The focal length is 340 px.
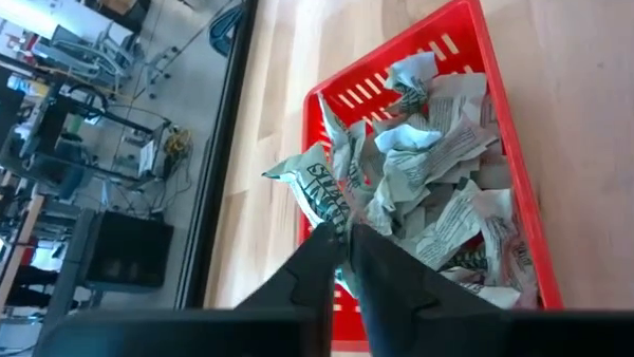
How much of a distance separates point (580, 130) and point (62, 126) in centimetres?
328.7

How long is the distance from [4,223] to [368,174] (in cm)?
288.8

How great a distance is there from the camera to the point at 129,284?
2270 millimetres

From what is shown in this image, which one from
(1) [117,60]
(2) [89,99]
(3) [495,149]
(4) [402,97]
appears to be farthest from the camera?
(1) [117,60]

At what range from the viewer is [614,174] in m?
0.145

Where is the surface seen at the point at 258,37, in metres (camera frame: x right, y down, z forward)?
(-0.077, -0.185, 0.446)

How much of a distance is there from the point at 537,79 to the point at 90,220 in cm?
272.0

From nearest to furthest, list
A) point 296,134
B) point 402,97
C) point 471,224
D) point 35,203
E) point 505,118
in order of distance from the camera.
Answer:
point 505,118 → point 471,224 → point 402,97 → point 296,134 → point 35,203

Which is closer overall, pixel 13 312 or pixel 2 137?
pixel 2 137

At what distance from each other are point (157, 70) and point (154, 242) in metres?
2.229

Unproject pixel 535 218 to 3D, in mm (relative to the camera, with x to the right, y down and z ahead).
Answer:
(71, 13, 111)

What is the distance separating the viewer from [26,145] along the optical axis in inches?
95.80

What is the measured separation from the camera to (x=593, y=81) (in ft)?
0.526

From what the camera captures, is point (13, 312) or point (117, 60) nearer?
point (13, 312)

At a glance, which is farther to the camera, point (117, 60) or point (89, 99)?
point (117, 60)

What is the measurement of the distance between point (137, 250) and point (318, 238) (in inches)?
103.05

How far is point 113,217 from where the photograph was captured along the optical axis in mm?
2289

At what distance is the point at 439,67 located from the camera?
189 mm

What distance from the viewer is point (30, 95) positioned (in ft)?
7.926

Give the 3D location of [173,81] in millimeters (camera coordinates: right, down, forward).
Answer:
(-1539, -1038, 3637)

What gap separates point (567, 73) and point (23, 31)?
5.119 m

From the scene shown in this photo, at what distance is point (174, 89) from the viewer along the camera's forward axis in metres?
3.529

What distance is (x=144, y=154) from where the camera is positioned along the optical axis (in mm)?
3137
